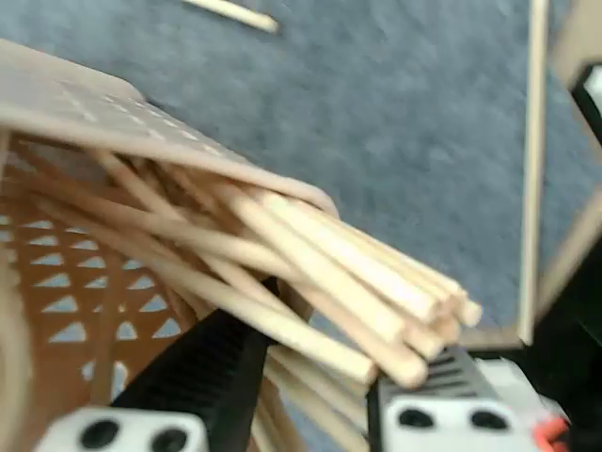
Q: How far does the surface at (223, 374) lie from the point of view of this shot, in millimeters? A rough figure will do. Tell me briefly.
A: Somewhere near 94 mm.
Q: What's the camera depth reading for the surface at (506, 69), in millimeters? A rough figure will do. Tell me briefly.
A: Approximately 191 mm.
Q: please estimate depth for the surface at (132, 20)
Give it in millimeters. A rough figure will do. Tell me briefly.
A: The surface at (132, 20) sits about 198 mm away.
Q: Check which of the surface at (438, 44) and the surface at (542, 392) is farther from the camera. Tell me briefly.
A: The surface at (542, 392) is further away.
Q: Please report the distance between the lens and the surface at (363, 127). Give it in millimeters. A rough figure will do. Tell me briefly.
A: The camera is 204 mm from the surface at (363, 127).
